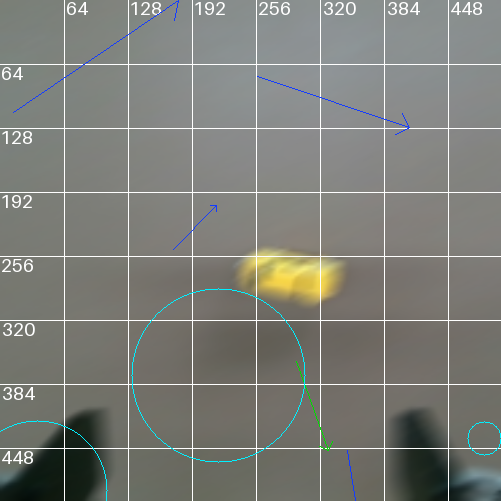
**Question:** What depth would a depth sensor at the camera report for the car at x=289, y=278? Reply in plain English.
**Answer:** In this image, the depth of the car at x=289, y=278 is roughly 574 millimeters.

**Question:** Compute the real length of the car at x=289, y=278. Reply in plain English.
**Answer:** The object referred to as the car at x=289, y=278 is roughly 108 millimeters long.

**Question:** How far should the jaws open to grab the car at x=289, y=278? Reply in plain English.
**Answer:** Side to side, the width of the car at x=289, y=278 is about 45 millimeters.

